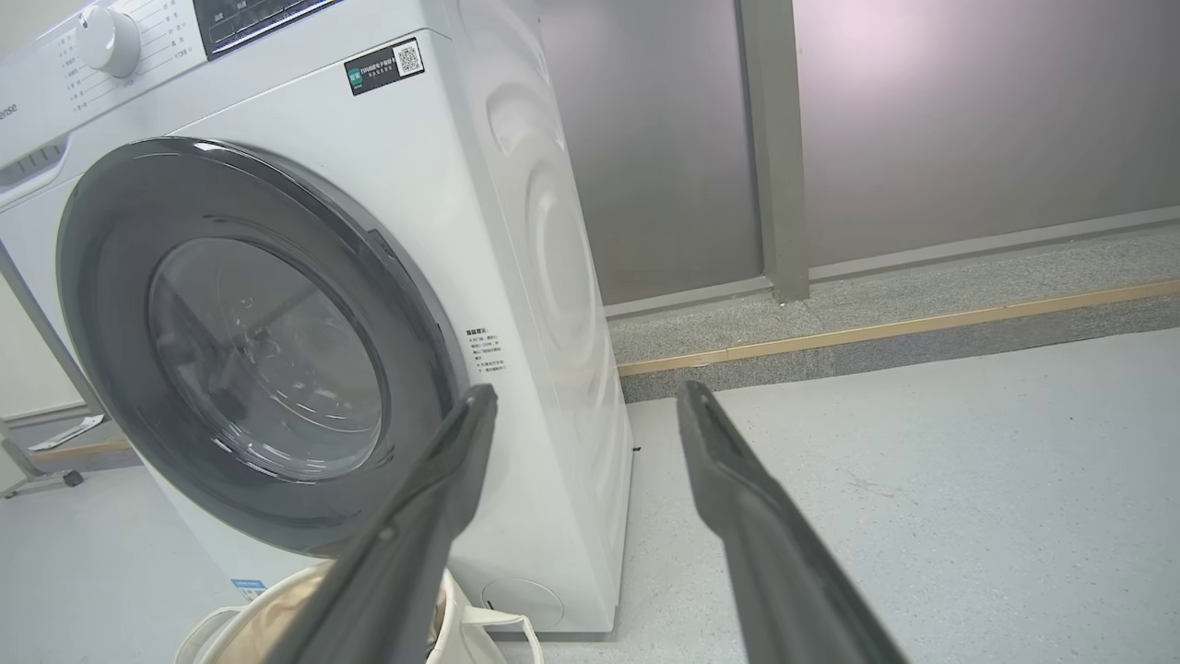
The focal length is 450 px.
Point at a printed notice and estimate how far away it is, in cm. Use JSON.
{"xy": [481, 339], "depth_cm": 45.0}
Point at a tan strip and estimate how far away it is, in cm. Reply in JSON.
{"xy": [711, 356], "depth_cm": 110.6}
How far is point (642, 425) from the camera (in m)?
1.063
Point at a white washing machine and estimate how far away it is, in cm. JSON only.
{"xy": [292, 233], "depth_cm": 40.8}
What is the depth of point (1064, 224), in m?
1.158
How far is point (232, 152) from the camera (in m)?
0.373
